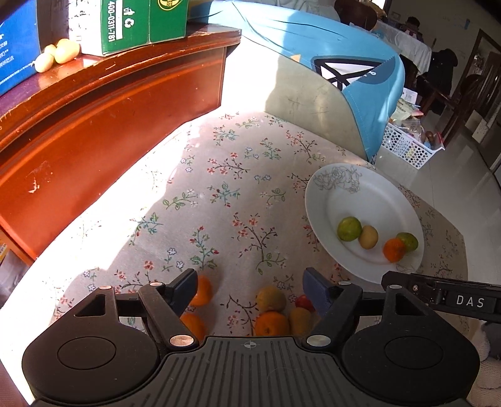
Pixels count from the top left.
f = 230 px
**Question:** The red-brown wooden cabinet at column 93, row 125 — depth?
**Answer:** 8.4in

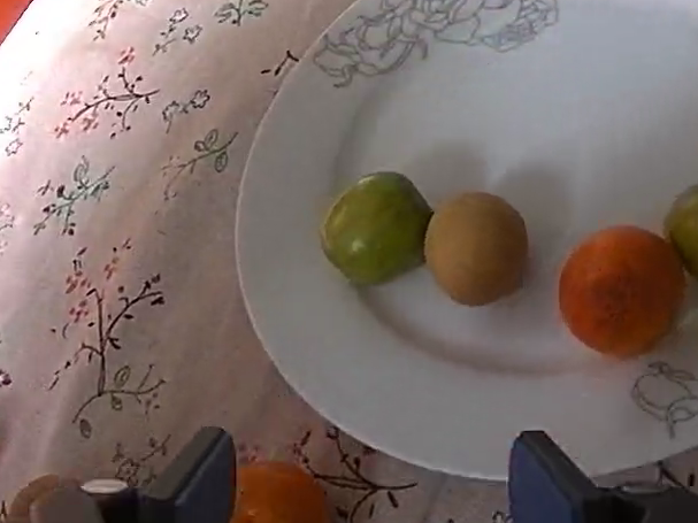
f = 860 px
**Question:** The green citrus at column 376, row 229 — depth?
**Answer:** 9.2in

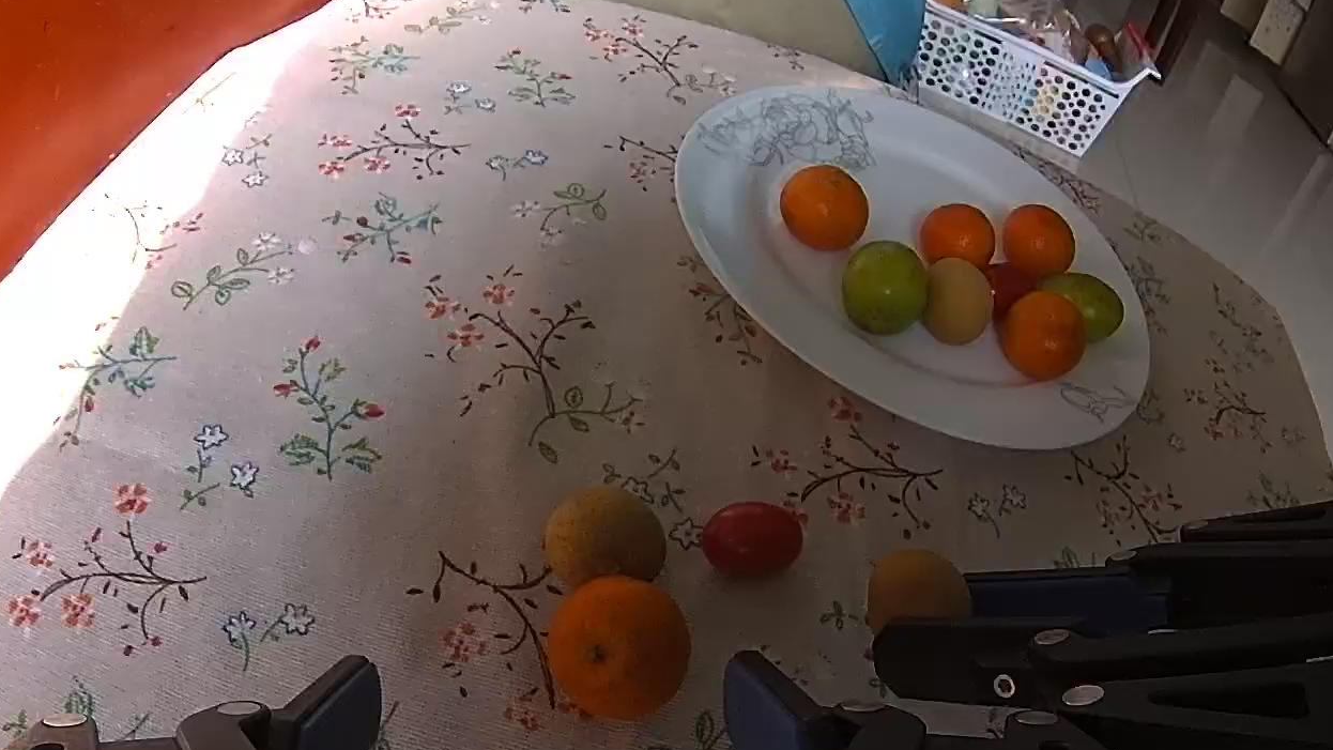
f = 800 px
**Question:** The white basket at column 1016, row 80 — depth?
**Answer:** 39.1in

